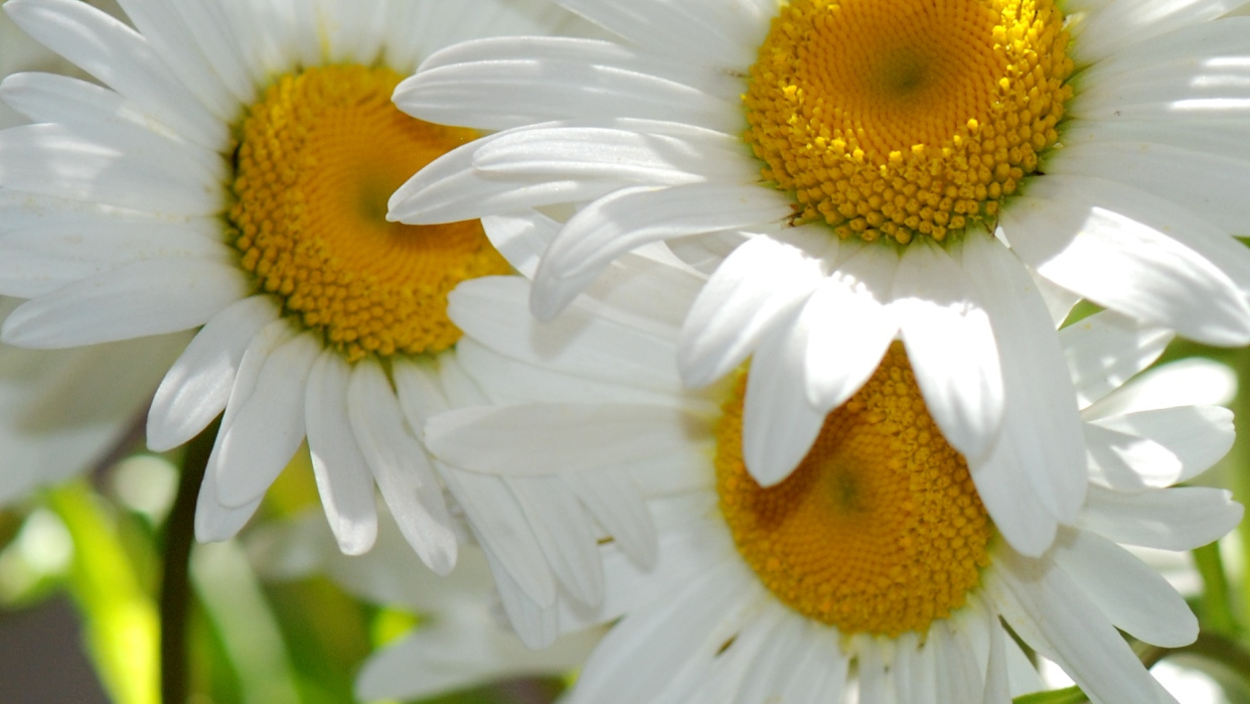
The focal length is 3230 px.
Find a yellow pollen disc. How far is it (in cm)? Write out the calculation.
Position in the image: (908, 90)
Edges: (762, 163), (1063, 17)
Span in pixels = √((1063 - 762)² + (163 - 17)²) = 335 px
Physical span ≈ 1.9 cm
Distance = focal length · physical span / span in pixels = 3230 · 1.9 / 335 = 18.3 cm
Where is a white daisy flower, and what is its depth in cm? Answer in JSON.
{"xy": [919, 53], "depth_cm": 18.8}
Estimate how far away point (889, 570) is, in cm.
19.1
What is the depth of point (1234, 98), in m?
0.175
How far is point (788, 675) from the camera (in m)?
0.193
